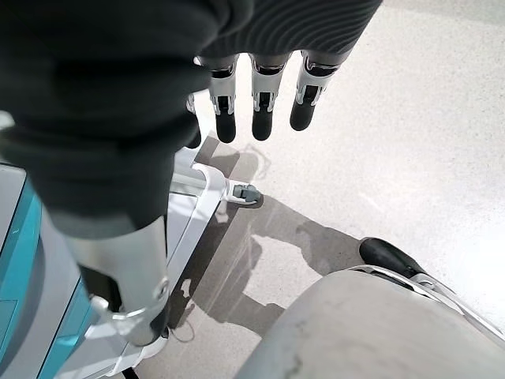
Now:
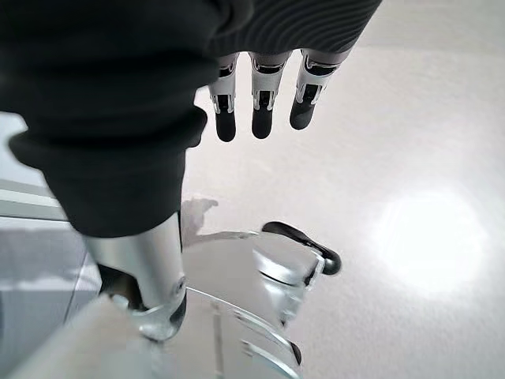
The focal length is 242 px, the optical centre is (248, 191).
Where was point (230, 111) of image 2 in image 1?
on the gripper
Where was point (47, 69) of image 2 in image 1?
on the gripper
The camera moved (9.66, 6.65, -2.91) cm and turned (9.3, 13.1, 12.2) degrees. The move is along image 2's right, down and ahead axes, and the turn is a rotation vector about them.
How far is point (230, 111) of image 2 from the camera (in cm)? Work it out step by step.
Same point in image 1: it moves with the camera, so can't triangulate
Estimated depth ≈ 13.8 cm
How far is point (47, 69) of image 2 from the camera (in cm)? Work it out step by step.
Same point in image 1: it moves with the camera, so can't triangulate
Estimated depth ≈ 4.2 cm
